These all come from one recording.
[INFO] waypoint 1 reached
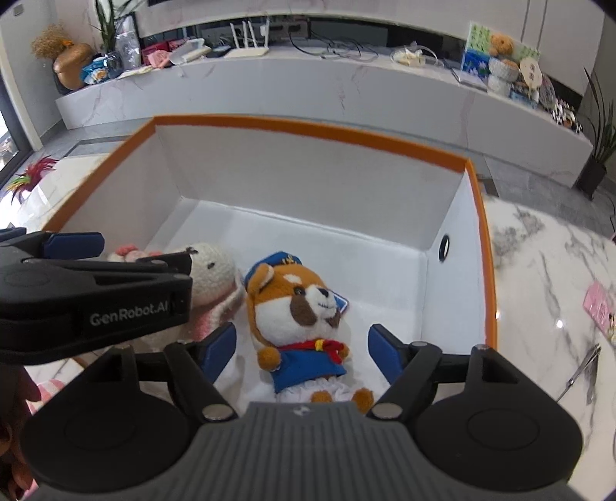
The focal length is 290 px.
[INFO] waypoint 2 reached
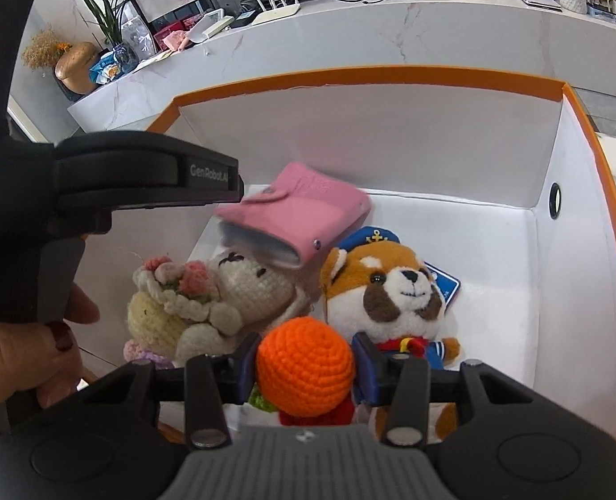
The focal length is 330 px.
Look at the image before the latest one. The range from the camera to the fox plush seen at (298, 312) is 175 mm.
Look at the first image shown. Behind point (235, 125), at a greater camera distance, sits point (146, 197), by 42 mm.
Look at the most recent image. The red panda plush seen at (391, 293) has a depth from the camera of 153 mm.
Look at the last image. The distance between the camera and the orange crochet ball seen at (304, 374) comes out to 106 mm.
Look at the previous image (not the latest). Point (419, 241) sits 265 mm from the camera.
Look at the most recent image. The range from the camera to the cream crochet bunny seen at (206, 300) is 188 mm.
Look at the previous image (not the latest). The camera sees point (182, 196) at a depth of 321 mm.
